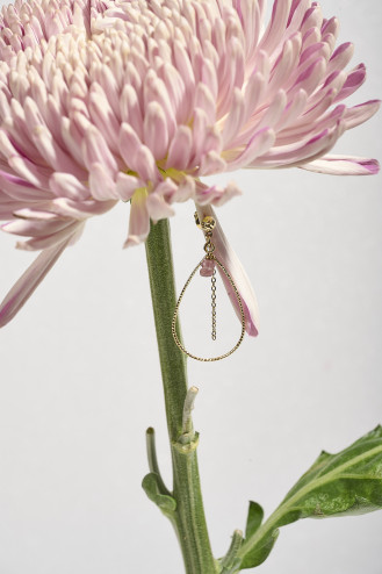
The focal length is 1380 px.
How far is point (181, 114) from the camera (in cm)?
42.6
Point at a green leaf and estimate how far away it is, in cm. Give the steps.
Pixel: (158, 495)
Endpoints: (145, 476), (172, 515)
Size in the image = √((172 − 145)² + (515 − 476)²) = 47 px
True size ≈ 1.7 cm
Distance = focal length × true size / size in the image = 1380 × 1.7 / 47 = 49.9 cm
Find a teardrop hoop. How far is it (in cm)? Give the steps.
Pixel: (180, 299)
Endpoints: (203, 361), (213, 253)
Size in the image = √((213 − 203)² + (361 − 253)²) = 108 px
True size ≈ 3.7 cm
Distance = focal length × true size / size in the image = 1380 × 3.7 / 108 = 47.3 cm
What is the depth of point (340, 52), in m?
0.449
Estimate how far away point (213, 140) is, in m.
0.413
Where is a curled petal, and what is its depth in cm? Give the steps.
Pixel: (235, 274)
Endpoints: (206, 206), (257, 334)
Size in the image = √((257 − 206)² + (334 − 206)²) = 138 px
True size ≈ 4.6 cm
Distance = focal length × true size / size in the image = 1380 × 4.6 / 138 = 46.0 cm
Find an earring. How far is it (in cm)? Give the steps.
Pixel: (209, 272)
Endpoints: (208, 215), (209, 361)
Size in the image = √((209 − 208)² + (361 − 215)²) = 146 px
True size ≈ 4.9 cm
Distance = focal length × true size / size in the image = 1380 × 4.9 / 146 = 46.3 cm
